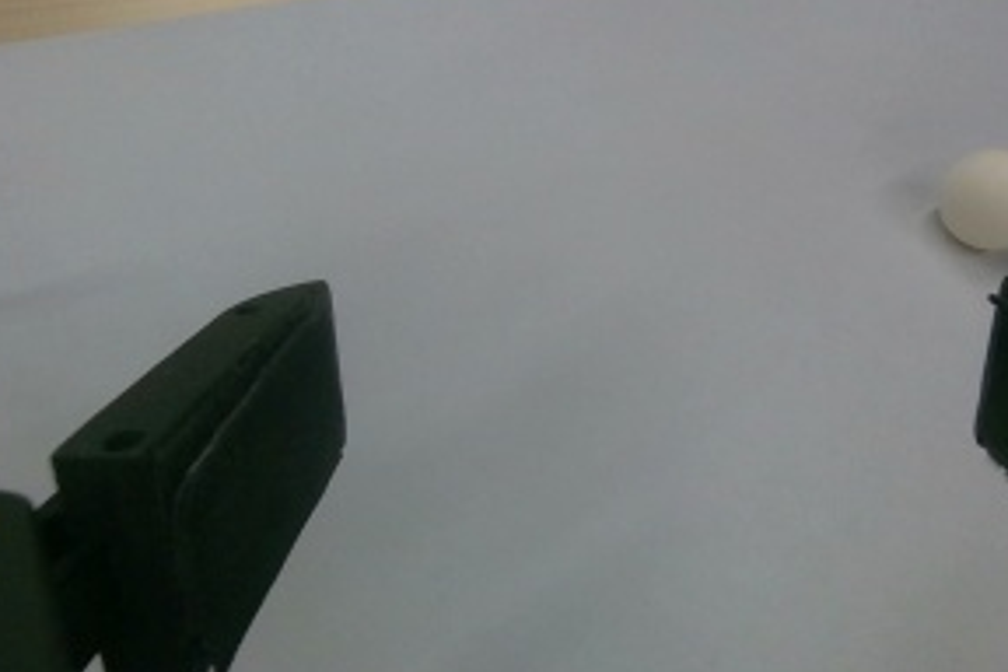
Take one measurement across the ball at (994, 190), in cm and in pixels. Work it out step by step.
True span ≈ 3.9 cm
Opposite edges: (994, 148), (994, 250)
Span in the image = 250 - 148 = 102 px
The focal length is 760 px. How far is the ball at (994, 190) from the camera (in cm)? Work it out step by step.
Depth = focal length × true span / span in the image = 760 × 3.9 / 102 = 29.1 cm
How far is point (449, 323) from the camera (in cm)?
23.4
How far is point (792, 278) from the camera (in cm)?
27.6
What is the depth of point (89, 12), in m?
0.33
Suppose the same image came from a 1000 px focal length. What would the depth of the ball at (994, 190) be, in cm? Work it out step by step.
Depth = focal length × true span / span in the image = 1000 × 3.9 / 102 = 38.2 cm
